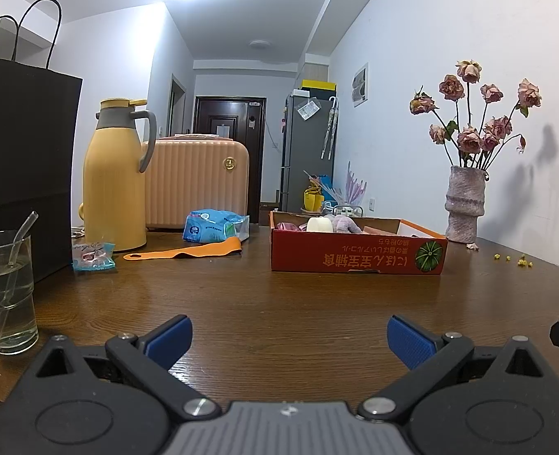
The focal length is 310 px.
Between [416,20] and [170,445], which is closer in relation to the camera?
[170,445]

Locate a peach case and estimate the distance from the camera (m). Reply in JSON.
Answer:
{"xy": [198, 183], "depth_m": 0.748}

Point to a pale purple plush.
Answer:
(344, 225)

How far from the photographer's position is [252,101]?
15.761ft

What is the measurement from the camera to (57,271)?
1.363 ft

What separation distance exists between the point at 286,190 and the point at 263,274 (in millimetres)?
2945

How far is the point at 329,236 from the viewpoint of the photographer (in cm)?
49.4

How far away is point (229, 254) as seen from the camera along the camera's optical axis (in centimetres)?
59.4

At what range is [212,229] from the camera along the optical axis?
0.658 meters

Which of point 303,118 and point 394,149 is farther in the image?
point 303,118

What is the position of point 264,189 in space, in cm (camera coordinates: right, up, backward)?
(-24.6, 62.6, -506.6)

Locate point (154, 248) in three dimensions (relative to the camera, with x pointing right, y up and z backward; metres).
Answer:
(-0.263, -0.041, -0.606)

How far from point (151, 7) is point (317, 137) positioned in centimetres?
238.4

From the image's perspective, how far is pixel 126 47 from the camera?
246.3 centimetres

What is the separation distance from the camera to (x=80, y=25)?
2329mm

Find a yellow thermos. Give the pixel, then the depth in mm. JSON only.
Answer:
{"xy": [115, 185], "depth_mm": 530}

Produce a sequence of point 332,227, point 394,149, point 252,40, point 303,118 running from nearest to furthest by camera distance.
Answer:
1. point 332,227
2. point 394,149
3. point 303,118
4. point 252,40

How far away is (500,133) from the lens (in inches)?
26.86

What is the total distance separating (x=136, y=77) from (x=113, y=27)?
29.73 inches

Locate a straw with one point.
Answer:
(24, 228)

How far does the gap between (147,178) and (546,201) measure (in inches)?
45.35

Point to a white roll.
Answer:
(319, 225)

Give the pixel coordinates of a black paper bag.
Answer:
(12,165)
